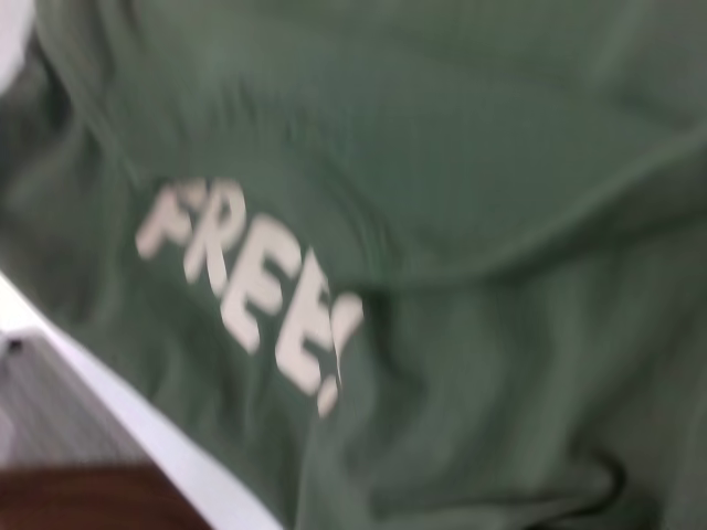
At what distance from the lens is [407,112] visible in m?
0.299

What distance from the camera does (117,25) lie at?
44.9 centimetres

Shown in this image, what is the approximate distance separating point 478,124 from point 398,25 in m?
0.066

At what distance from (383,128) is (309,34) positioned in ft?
0.229

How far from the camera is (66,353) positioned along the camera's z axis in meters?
0.437

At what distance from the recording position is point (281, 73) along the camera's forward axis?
34.5cm

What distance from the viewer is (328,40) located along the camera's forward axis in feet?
1.075

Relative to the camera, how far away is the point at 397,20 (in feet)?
1.006

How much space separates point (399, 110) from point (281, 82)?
77 mm

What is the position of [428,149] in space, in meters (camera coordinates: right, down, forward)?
(0.030, -0.051, 0.291)

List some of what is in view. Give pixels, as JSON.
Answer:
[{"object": "shirt", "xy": [463, 221]}]

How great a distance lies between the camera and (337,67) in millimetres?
322

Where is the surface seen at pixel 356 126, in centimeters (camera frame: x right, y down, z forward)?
(-0.2, -6.6, 31.6)

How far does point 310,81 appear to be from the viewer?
33.3cm
